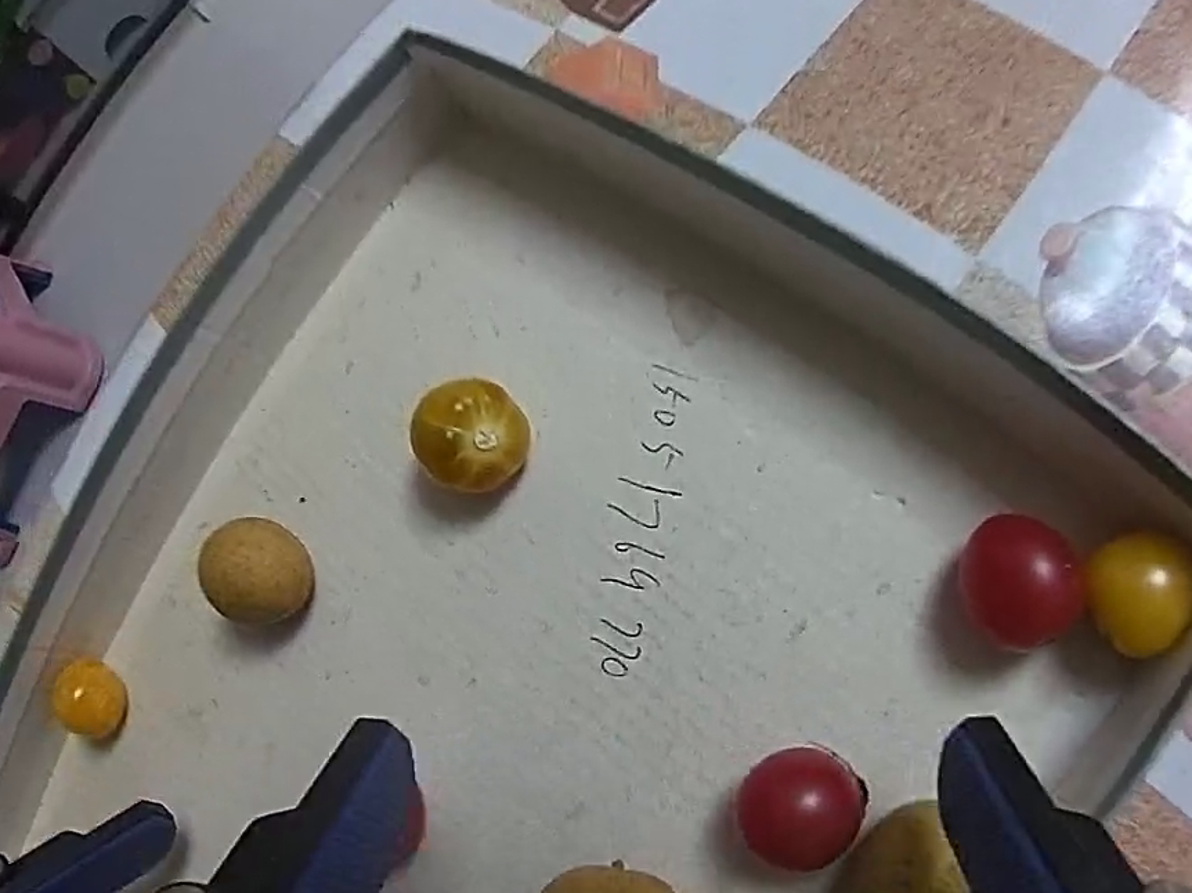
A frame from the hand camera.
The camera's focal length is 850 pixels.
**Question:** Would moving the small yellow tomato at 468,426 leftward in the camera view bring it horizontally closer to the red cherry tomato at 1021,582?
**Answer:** no

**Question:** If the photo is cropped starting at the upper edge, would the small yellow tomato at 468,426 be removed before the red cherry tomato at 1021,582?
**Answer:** yes

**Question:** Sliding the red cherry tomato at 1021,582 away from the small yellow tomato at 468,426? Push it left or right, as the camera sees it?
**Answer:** right

